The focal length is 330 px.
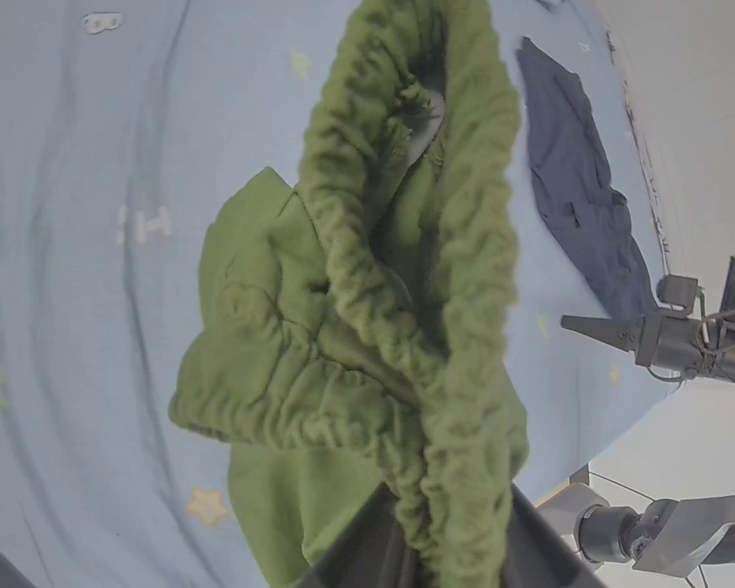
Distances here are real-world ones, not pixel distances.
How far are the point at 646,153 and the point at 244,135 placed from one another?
93.9cm

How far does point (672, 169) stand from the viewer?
0.585 metres

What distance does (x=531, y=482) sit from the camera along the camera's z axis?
14.99 inches

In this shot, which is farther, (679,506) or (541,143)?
(541,143)

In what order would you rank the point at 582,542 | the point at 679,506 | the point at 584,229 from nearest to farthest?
the point at 679,506, the point at 582,542, the point at 584,229

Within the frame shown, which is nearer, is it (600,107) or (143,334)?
(143,334)

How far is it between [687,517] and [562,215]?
0.458 metres

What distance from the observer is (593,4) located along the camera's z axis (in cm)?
66.4

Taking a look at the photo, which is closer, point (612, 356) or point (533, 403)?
point (533, 403)

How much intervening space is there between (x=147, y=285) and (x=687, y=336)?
0.477m

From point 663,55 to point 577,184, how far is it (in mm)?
623

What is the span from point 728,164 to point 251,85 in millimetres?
958

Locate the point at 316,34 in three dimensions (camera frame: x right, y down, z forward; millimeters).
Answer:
(-76, -309, 344)

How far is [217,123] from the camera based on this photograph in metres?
0.298

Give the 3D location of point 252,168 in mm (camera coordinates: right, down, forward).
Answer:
(-113, -118, 308)

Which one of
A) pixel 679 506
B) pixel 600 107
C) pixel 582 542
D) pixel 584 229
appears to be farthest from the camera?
pixel 600 107

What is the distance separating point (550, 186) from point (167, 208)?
0.499 metres

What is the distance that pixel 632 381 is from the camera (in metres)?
0.499

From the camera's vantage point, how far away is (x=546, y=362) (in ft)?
1.361

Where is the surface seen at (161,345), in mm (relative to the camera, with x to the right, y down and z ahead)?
(-175, 42, 265)

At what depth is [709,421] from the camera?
0.512 meters

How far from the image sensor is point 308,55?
1.110 ft

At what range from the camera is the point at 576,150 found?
489 millimetres
